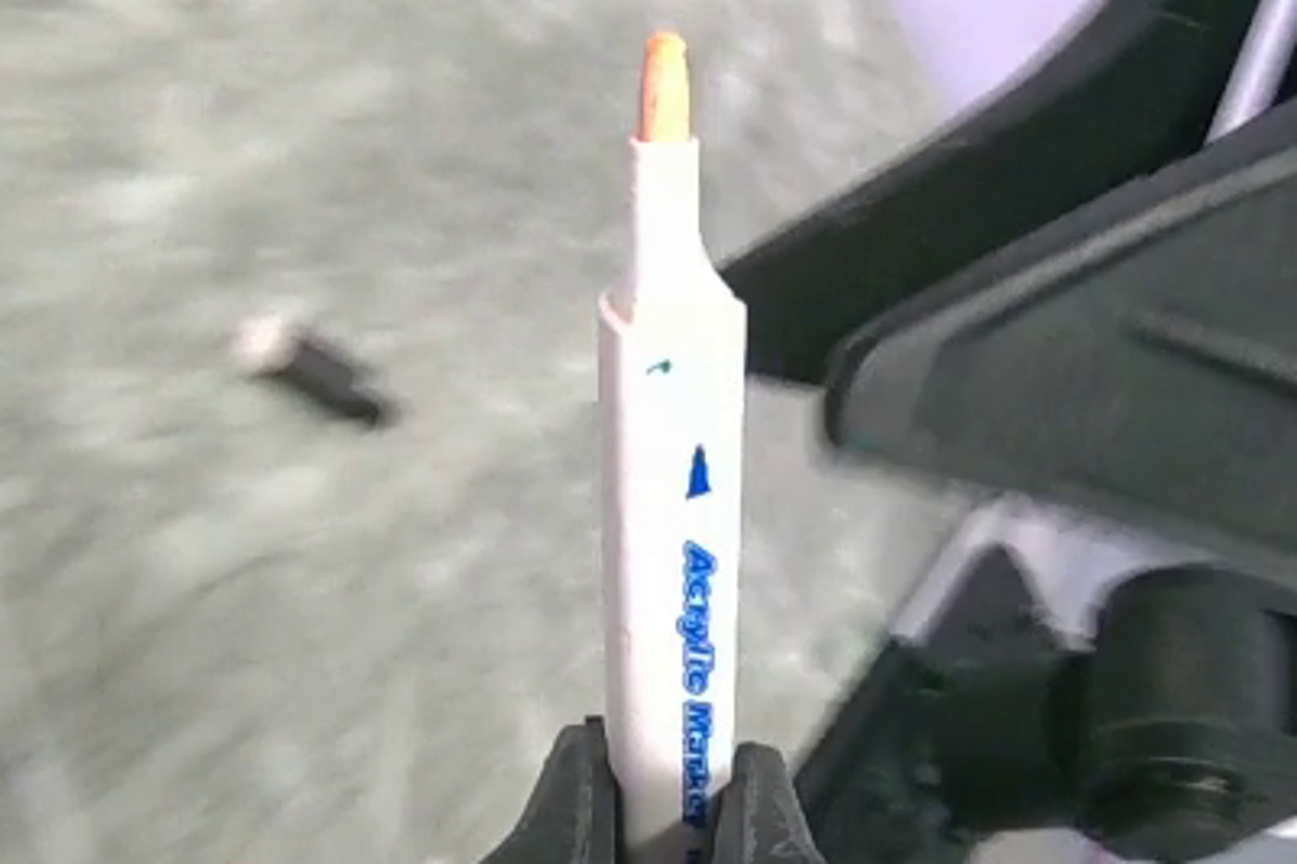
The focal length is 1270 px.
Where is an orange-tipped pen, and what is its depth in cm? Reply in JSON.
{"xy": [664, 76], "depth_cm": 9.4}
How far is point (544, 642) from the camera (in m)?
0.36
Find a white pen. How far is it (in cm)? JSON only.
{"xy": [671, 347], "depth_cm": 10.1}
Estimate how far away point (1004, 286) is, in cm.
13.4
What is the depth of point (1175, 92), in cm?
18.5
